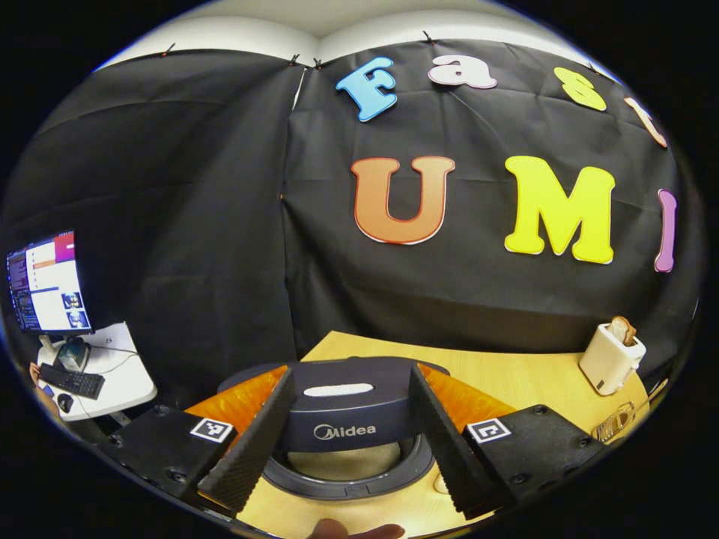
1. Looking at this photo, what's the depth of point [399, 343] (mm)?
~707 millimeters.
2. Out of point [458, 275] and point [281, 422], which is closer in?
Point [281, 422].
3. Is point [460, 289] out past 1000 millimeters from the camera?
No.
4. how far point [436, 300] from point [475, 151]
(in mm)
~484 millimeters.
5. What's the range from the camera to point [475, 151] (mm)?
~510 millimeters.
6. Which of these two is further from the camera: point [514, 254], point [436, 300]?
Point [436, 300].
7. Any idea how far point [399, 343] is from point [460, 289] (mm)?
~274 millimeters.
